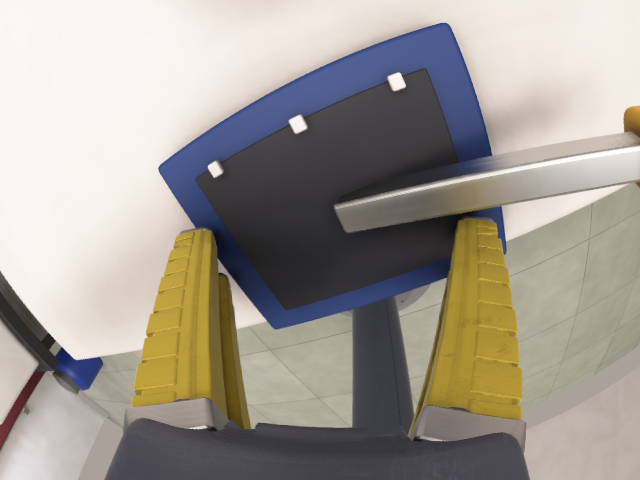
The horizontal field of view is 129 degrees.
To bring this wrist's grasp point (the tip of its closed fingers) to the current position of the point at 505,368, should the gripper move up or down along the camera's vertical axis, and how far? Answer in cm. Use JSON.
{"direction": "down", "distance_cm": 2.3}

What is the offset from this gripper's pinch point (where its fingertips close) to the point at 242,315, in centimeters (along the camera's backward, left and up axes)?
(-6.2, 6.7, -4.9)

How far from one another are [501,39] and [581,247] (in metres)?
1.509

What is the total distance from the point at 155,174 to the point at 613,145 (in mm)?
228

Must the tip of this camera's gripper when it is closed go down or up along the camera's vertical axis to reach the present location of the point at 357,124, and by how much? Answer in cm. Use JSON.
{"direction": "up", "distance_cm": 5.8}

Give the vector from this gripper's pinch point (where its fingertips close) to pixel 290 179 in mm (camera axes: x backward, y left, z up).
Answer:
(18, 21, 36)

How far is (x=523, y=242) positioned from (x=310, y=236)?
1.240 m

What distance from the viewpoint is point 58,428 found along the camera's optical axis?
2.126m

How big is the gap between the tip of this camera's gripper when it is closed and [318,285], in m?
0.024

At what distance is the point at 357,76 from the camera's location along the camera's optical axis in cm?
10.4

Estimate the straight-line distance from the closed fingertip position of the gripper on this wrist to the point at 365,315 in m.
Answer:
0.696

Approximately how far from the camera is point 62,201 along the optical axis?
0.167 meters

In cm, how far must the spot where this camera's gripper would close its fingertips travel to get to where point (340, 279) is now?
1.7

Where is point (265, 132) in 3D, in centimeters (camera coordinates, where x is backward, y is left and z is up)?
(-12.0, 2.4, 4.8)

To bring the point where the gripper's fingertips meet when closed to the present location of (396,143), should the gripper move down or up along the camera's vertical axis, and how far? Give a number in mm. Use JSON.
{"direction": "up", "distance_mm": 51}

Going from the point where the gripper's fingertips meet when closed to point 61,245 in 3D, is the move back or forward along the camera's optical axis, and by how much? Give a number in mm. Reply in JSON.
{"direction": "forward", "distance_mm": 46}

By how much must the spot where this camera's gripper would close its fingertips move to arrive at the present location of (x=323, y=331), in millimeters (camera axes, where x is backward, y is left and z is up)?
(-1210, -10, -443)

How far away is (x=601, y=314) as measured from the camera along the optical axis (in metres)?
1.228

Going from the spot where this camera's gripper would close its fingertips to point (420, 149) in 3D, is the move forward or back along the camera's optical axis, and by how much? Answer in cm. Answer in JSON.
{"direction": "back", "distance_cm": 3.0}

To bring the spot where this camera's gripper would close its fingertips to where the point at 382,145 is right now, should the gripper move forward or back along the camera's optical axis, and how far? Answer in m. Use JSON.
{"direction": "back", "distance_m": 0.029}
